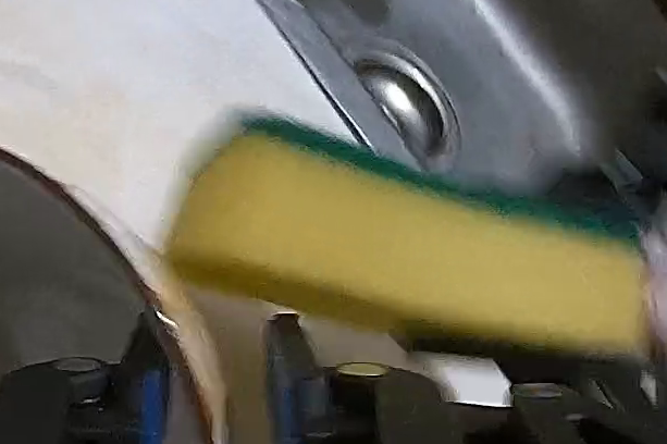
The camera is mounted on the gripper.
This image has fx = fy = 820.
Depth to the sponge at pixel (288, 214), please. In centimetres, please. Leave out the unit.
15.5
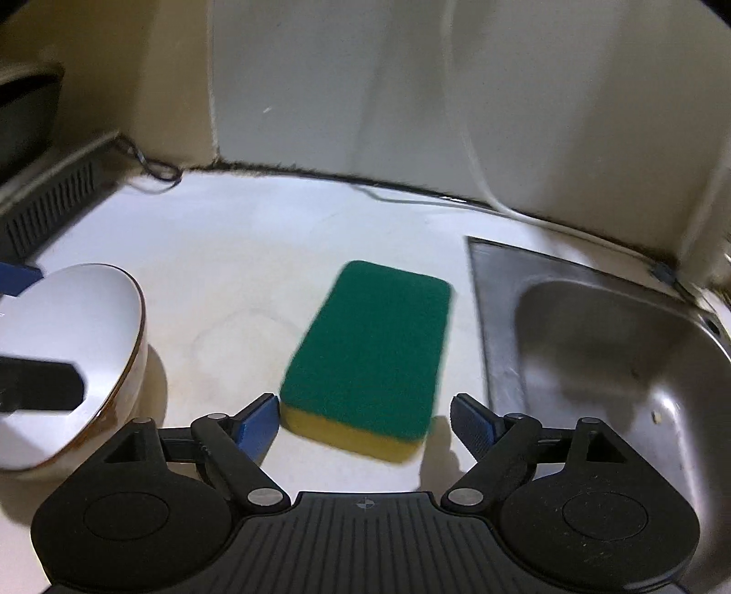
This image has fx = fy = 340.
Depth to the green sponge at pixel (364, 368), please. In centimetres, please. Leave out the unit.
14.5
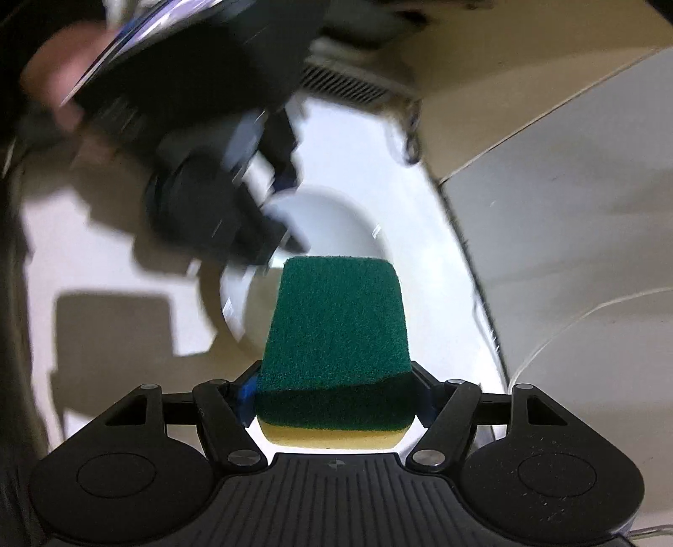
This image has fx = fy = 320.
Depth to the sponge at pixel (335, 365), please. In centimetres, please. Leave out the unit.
11.5
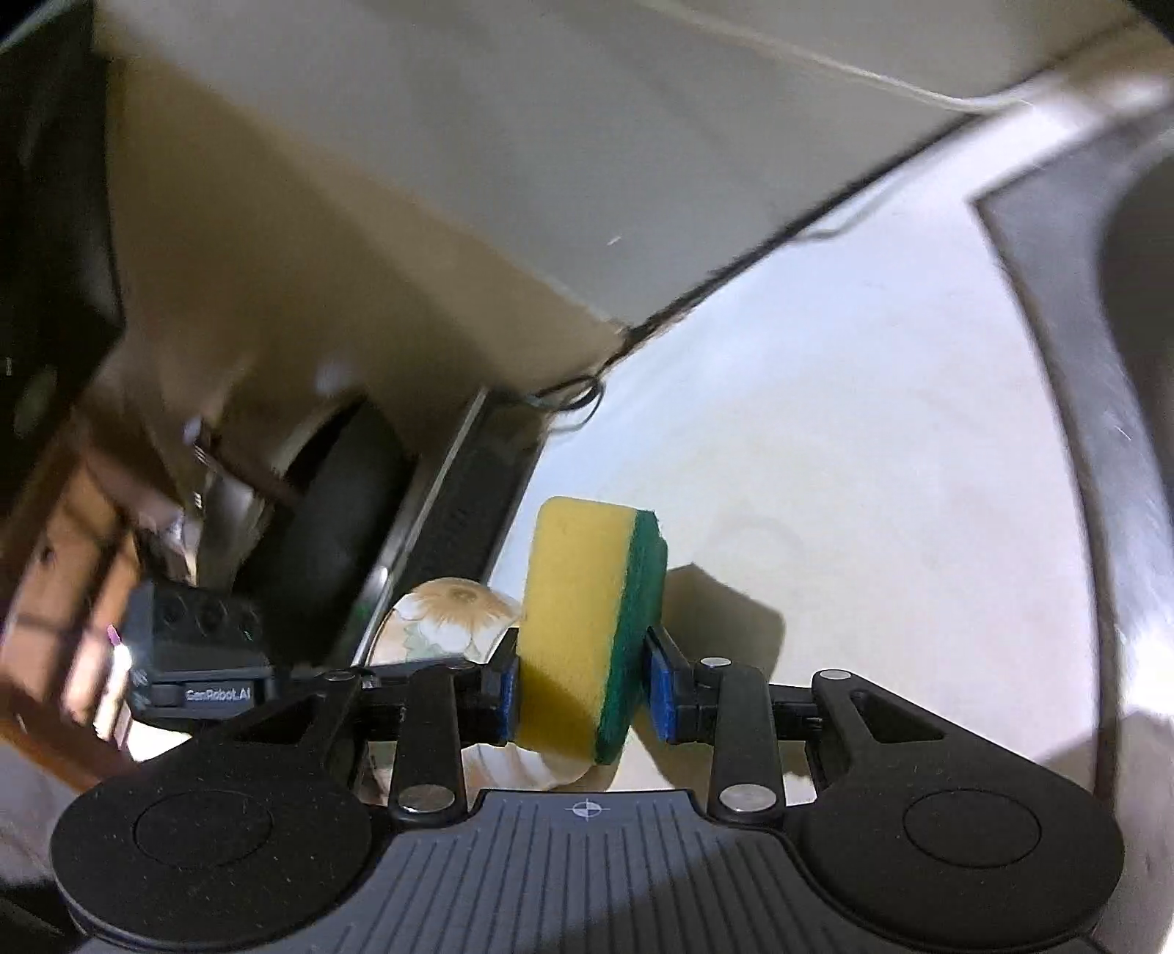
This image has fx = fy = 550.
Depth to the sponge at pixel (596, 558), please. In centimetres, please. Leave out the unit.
12.5
